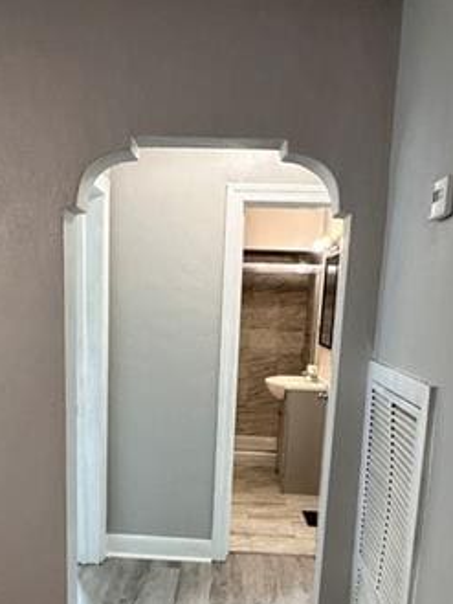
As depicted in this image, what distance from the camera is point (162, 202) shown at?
3.31m

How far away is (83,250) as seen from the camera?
3.07m

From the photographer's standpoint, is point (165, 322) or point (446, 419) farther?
point (165, 322)

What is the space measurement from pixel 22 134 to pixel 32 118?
0.06 meters

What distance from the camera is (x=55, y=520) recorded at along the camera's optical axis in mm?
2014

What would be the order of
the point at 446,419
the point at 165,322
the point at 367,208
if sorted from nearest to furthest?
1. the point at 446,419
2. the point at 367,208
3. the point at 165,322

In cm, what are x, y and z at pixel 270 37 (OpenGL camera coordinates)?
(13, 81, -204)

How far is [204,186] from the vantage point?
3303 mm

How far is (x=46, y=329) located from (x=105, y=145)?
65cm

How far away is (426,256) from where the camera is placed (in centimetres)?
156

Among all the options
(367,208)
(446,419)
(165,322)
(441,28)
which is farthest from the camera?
(165,322)

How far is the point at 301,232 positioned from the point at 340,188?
3.75m

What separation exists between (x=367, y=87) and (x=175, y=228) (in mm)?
1496

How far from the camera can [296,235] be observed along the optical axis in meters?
5.79

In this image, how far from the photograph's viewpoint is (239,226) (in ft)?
10.8

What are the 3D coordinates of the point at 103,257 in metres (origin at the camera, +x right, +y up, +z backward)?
(-0.68, 0.21, -3.22)

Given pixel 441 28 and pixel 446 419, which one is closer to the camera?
pixel 446 419

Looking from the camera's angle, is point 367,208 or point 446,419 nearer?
point 446,419

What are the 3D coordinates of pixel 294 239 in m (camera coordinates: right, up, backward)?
(0.63, 0.53, -5.79)

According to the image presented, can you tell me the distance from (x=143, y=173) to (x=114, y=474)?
67.8 inches

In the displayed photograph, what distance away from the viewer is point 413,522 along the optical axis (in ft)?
4.41

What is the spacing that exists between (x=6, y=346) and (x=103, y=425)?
4.24 feet

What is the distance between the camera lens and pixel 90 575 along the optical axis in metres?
3.00
